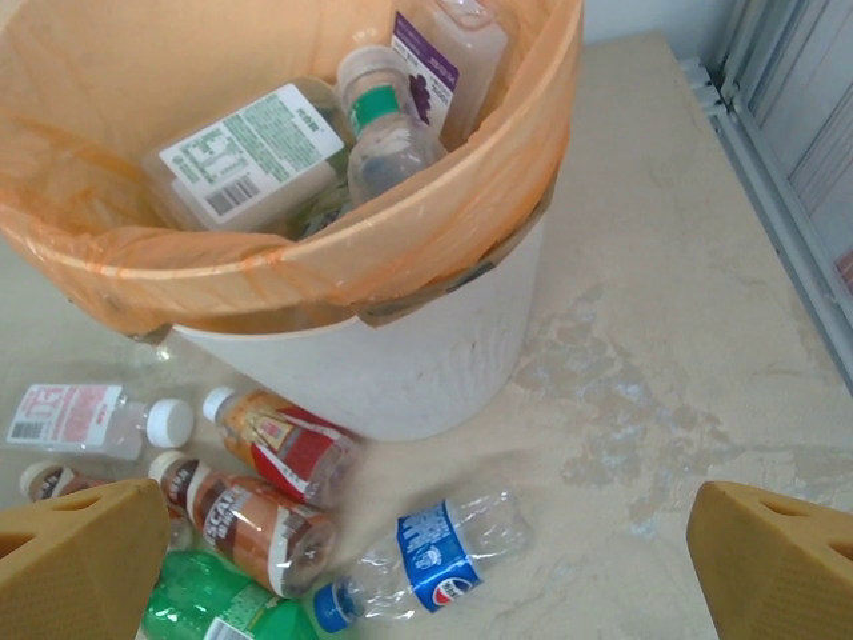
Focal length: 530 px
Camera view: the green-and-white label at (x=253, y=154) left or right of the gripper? left
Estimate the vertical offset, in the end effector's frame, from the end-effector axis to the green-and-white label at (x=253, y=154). up 2 cm
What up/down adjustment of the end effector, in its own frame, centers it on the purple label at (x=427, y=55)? up 7 cm
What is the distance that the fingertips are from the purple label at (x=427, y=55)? approximately 27 cm
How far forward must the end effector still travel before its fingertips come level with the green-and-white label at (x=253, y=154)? approximately 24 cm
